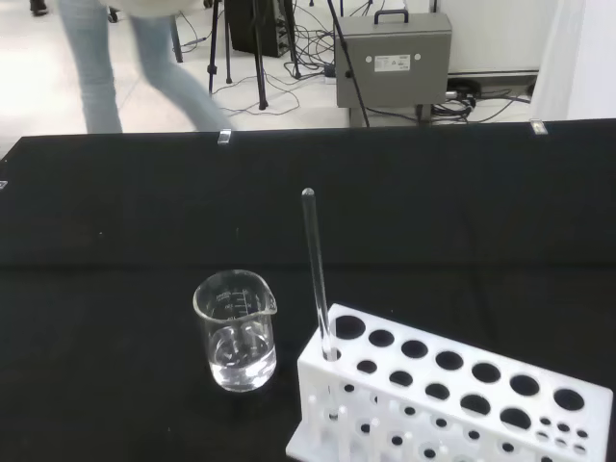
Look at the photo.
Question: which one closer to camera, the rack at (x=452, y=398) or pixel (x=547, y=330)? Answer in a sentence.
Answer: Measured from the camera, the closer of the rack at (x=452, y=398) and pixel (x=547, y=330) is the rack at (x=452, y=398).

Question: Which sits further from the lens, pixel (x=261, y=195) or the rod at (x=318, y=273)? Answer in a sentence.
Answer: In this photo, of the rod at (x=318, y=273) and pixel (x=261, y=195), the more distant one is pixel (x=261, y=195).

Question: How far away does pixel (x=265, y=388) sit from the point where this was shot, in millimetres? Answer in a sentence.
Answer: In this image, the depth of pixel (x=265, y=388) is roughly 562 millimeters.

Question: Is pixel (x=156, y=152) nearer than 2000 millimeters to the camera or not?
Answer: Yes

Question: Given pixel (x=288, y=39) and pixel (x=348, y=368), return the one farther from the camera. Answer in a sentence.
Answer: Of pixel (x=288, y=39) and pixel (x=348, y=368), the one with the larger depth is pixel (x=288, y=39).

